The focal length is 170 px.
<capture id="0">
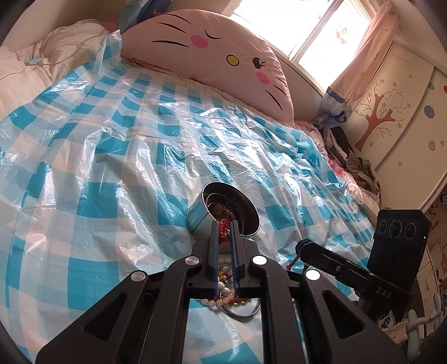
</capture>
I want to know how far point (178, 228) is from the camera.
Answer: Estimated at 21.2 cm.
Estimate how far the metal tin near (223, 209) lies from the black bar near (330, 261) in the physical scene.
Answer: Best guess: 17.8 cm.
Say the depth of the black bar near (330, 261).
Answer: It's roughly 11.5 cm from the lens.
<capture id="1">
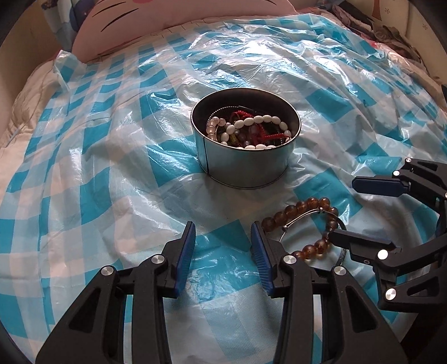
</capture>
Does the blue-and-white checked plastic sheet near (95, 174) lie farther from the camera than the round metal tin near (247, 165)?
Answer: Yes
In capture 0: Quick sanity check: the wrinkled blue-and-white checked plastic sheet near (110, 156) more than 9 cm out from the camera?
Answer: Yes
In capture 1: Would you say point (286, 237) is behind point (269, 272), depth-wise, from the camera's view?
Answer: Yes
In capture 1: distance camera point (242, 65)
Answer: Somewhere near 25.0 cm.
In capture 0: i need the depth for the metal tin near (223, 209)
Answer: About 26.6 cm from the camera.
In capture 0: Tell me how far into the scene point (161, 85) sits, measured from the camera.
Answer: Roughly 57.8 cm from the viewpoint.
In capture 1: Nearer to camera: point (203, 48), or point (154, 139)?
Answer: Should be point (154, 139).
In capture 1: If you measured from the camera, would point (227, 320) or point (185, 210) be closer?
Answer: Point (227, 320) is closer.
